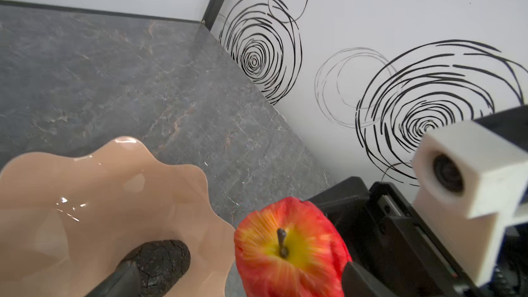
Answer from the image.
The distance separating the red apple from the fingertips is 3.3 cm.
